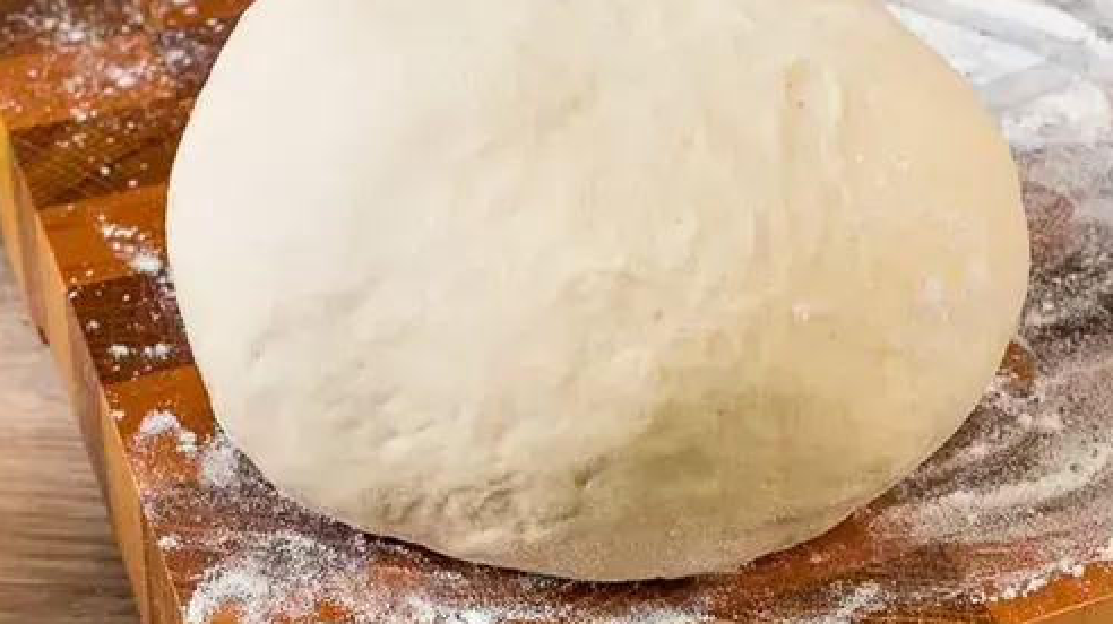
Q: i need the depth for the ball of dough
A: From the viewpoint of this photo, the ball of dough is 611 mm away.
